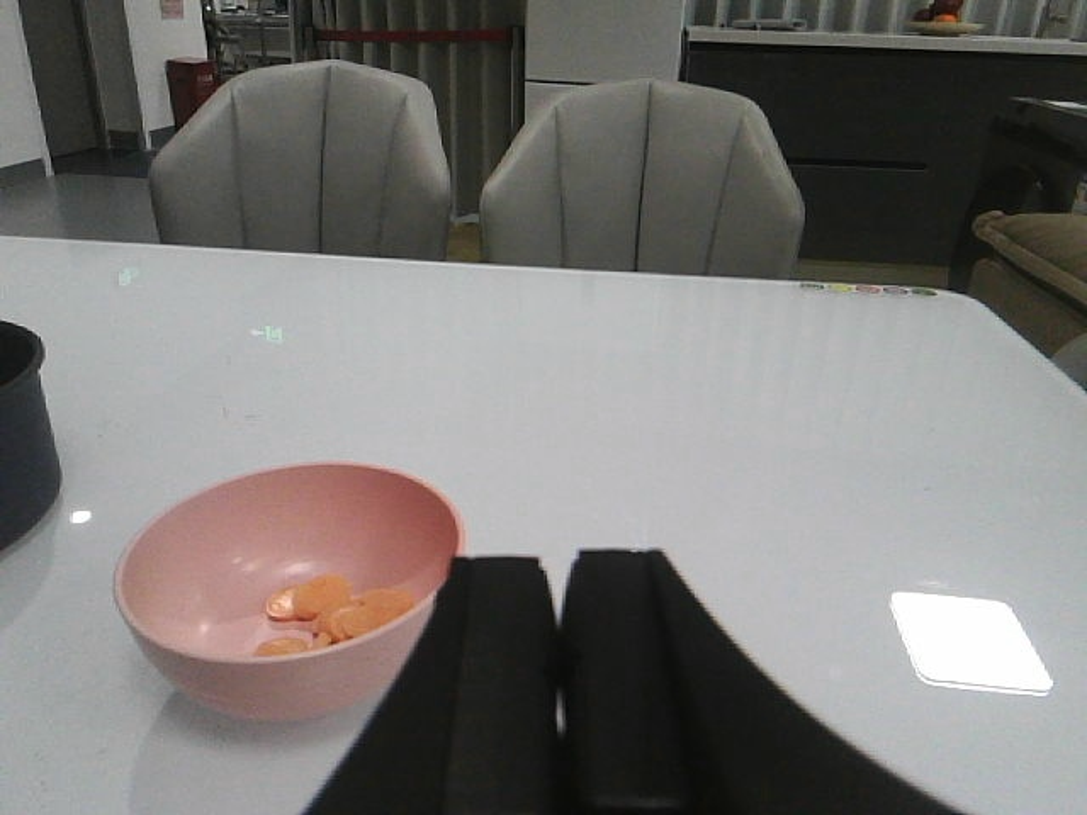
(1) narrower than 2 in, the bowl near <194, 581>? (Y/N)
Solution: N
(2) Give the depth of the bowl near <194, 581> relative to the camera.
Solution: ~361 mm
